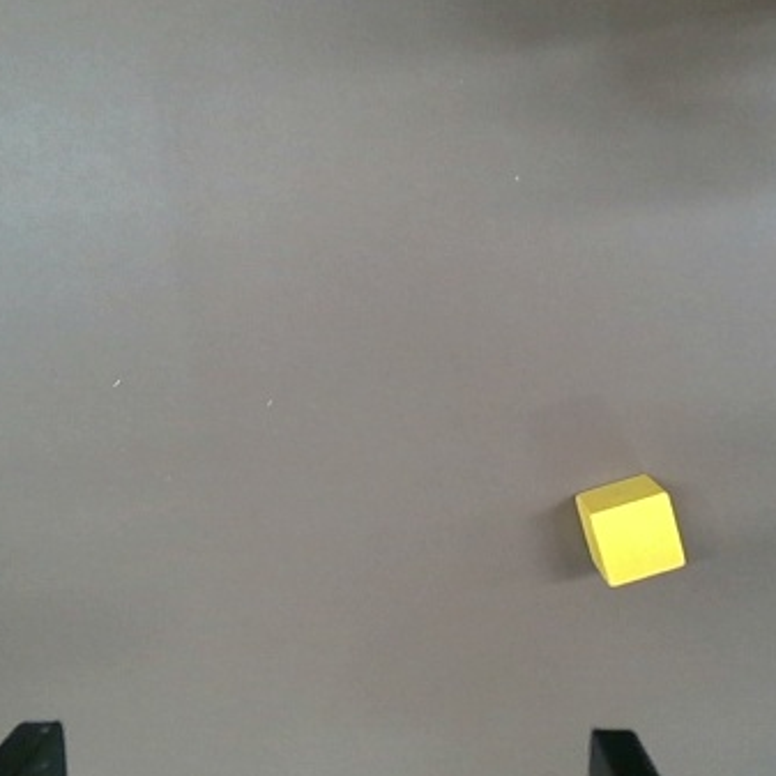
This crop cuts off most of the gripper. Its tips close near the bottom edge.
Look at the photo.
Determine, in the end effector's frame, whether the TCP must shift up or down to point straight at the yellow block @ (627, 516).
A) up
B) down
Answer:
B
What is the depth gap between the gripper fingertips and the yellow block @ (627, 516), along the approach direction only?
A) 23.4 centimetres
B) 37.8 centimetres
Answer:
B
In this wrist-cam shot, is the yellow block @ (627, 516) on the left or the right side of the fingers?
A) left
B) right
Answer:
B
